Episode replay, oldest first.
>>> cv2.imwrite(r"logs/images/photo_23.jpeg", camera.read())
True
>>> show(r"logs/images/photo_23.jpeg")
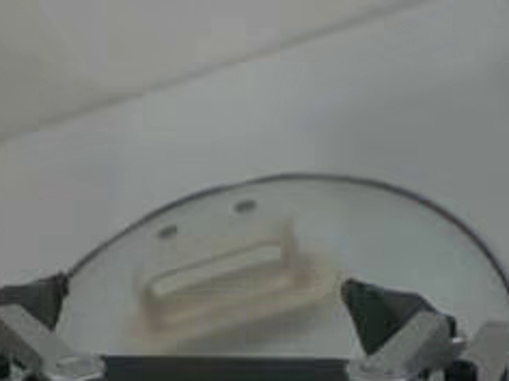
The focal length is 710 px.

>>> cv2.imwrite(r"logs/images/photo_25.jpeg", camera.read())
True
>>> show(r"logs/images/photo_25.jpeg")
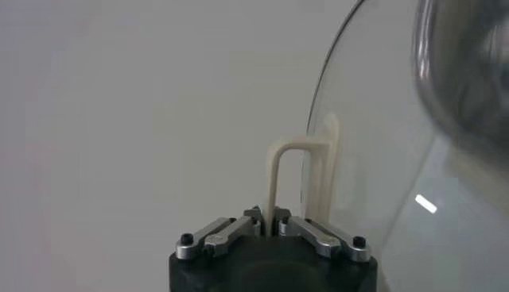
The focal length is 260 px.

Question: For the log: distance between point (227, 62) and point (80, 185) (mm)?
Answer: 385mm

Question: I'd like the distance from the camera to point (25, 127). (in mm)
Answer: 501mm

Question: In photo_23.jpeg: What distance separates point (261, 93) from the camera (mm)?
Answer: 606mm

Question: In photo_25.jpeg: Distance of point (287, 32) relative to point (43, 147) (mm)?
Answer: 513mm

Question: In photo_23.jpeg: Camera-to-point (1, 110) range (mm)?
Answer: 656mm

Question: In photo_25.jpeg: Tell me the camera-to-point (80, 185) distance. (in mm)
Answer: 524mm

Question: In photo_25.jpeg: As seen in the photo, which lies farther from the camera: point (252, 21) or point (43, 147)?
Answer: point (43, 147)

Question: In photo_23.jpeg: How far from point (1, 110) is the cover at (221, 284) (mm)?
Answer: 382mm

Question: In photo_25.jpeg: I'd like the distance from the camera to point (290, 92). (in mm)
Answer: 465mm

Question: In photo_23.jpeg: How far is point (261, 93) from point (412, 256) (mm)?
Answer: 242mm

